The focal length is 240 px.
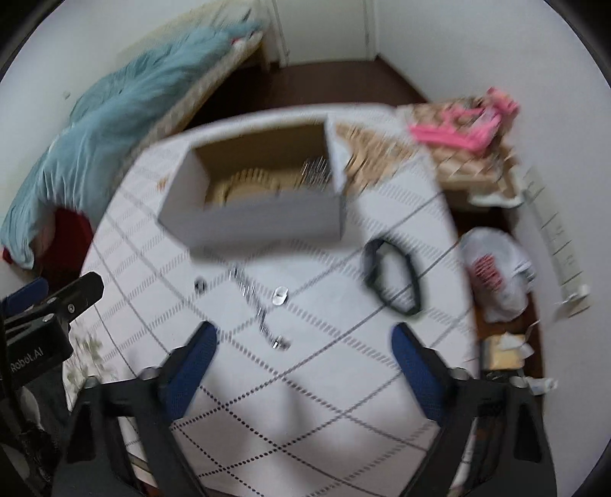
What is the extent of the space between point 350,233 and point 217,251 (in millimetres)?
148

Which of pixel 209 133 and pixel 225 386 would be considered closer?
pixel 225 386

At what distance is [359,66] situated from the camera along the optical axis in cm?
155.8

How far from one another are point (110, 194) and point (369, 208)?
0.512m

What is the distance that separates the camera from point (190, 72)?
0.579 metres

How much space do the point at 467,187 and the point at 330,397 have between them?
64.8 centimetres

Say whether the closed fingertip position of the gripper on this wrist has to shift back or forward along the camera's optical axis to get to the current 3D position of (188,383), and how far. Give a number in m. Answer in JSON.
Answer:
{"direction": "back", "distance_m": 0.054}

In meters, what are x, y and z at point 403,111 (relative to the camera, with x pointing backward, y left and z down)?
(-0.733, -0.395, -0.586)

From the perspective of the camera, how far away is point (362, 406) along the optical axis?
0.164 meters

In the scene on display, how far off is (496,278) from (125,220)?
80.2 centimetres

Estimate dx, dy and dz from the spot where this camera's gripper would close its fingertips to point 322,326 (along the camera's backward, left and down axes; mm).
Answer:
(-72, -15, 22)

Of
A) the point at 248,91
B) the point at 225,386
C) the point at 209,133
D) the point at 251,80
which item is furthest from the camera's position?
the point at 251,80

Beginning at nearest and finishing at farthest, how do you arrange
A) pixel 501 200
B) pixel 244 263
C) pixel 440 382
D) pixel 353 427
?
pixel 440 382, pixel 353 427, pixel 244 263, pixel 501 200

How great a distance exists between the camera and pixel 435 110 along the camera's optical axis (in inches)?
26.38

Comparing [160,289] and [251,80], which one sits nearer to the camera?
[160,289]

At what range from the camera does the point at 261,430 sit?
164 mm

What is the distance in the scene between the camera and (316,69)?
1591 mm

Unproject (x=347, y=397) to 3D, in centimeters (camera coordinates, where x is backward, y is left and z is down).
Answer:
(-17.0, -3.6, 11.3)

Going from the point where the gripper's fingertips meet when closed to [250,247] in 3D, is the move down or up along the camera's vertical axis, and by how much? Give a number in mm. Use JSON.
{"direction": "up", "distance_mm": 50}

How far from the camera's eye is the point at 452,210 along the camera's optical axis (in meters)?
0.726

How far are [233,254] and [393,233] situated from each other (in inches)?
6.77

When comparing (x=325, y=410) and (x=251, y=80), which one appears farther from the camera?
(x=251, y=80)

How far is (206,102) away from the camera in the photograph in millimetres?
1534

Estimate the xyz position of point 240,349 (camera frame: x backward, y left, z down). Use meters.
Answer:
(-0.201, 0.058, 0.082)

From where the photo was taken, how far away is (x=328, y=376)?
0.181 metres

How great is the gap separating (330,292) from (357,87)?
169.3 cm

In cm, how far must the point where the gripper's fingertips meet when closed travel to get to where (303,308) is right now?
8.2
